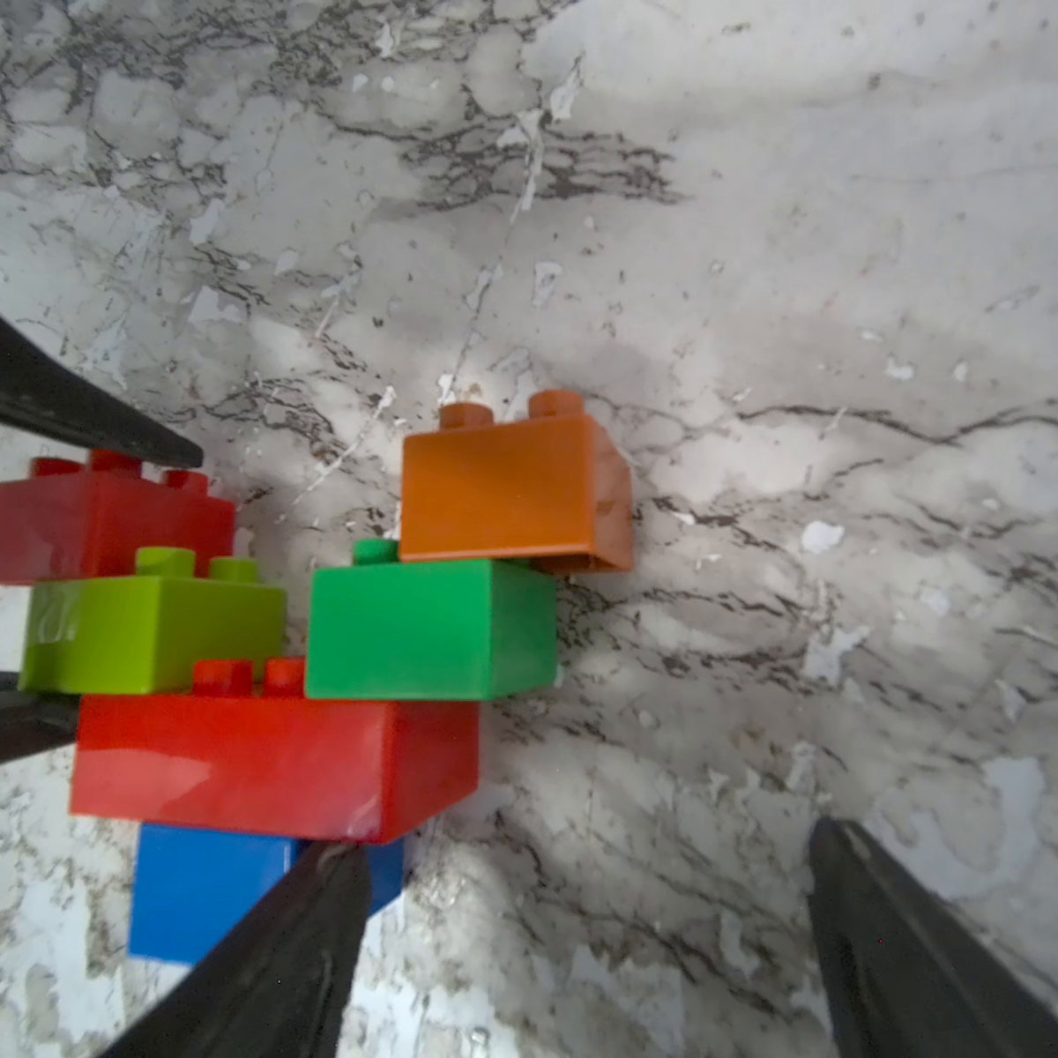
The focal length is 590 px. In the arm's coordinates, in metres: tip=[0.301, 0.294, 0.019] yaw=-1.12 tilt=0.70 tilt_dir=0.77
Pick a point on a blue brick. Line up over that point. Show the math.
Blue brick: pixel (202, 889)
Spot straight below the gripper: (599, 837)
Offset right in the picture ≈ -0.060 m
Offset up in the picture ≈ -0.004 m
Picture right, in the arm's axes = (cos(yaw), sin(yaw)) = (cos(-1.12), sin(-1.12)) = (0.436, -0.900)
Picture up, in the arm's axes = (-sin(yaw), cos(yaw)) = (0.900, 0.436)
Move = offset right × picture right + offset up × picture up = -0.060 × (0.436, -0.900) + (-0.004) × (0.900, 0.436) = (-0.030, 0.052) m
Target = tip + move = (0.301, 0.294) + (-0.030, 0.052) = (0.271, 0.346) m
Length of the move = √((-0.030)² + 0.052²) = 0.060 m
Lined up already (within 0.02 m)? 0.060 ≥ 0.02, so no
